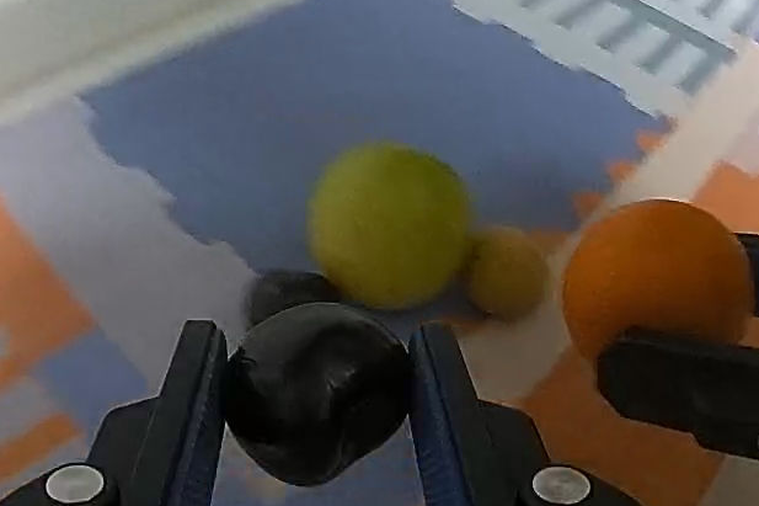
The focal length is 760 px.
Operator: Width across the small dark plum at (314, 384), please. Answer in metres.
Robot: About 0.029 m, judging by the image.
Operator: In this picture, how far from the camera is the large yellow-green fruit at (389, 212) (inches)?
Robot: It's 8.1 in away.
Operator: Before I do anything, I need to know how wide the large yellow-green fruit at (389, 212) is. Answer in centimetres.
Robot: The large yellow-green fruit at (389, 212): about 4.6 cm.
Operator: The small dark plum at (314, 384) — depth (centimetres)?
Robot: The camera is 10.9 cm from the small dark plum at (314, 384).
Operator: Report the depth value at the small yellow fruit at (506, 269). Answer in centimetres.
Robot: Close to 21.7 cm.
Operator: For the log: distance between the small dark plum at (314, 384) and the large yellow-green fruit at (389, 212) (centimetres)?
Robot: Around 10.2 cm, point to point.
